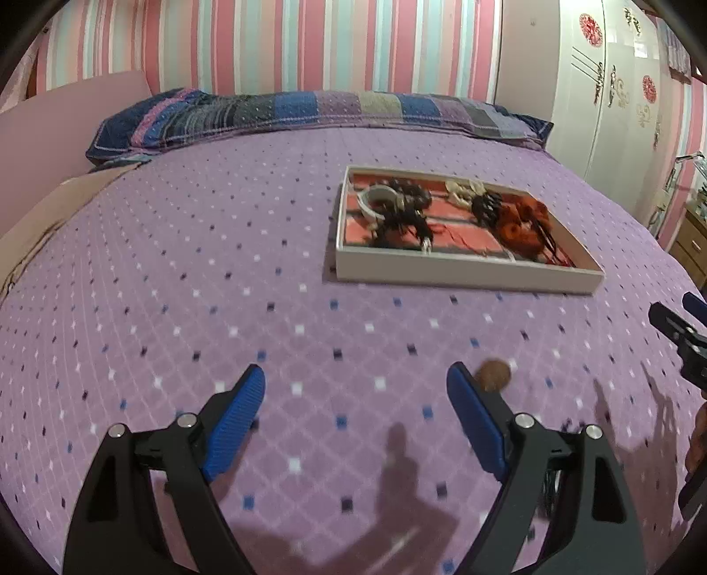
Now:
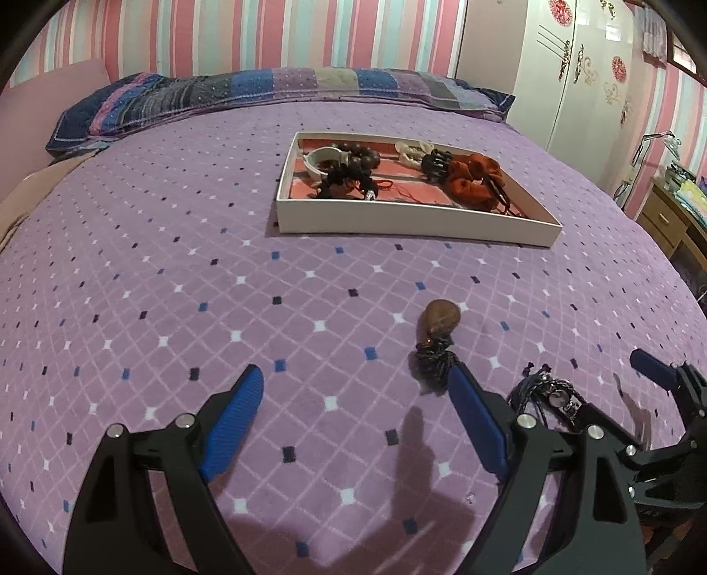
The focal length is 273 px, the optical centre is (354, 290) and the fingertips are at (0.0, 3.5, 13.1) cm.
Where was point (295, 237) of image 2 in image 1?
[353, 285]
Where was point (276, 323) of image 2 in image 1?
[337, 378]
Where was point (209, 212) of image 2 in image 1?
[261, 248]
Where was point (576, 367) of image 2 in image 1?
[609, 421]
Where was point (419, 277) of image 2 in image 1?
[473, 333]
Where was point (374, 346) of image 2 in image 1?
[431, 405]
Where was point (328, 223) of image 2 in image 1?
[387, 273]
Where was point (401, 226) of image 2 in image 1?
[456, 278]
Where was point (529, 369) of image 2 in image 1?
[567, 425]
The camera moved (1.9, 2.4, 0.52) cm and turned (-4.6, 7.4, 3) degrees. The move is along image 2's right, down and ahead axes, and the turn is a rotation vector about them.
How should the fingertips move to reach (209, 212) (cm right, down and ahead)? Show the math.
Same point in image 1: (261, 248)
Lens distortion: too large to triangulate
Depth by eye ≈ 26.1 cm
Right of the camera ≈ -15.9 cm
Down from the camera ≈ -8.6 cm
From the fingertips = (right, down, depth) − fingertips = (-15.9, -8.6, 26.1) − (0.0, 3.5, 13.1) = (-15.9, -12.1, 13.0) cm
Is that point where the fingertips would close? no
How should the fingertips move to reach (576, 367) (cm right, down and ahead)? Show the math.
Same point in image 1: (609, 421)
Lens distortion: too large to triangulate
Depth by eye ≈ 15.8 cm
Right of the camera ≈ 17.9 cm
Down from the camera ≈ 6.2 cm
From the fingertips = (right, down, depth) − fingertips = (17.9, 6.2, 15.8) − (0.0, 3.5, 13.1) = (17.9, 2.7, 2.7) cm
Is that point where the fingertips would close? no
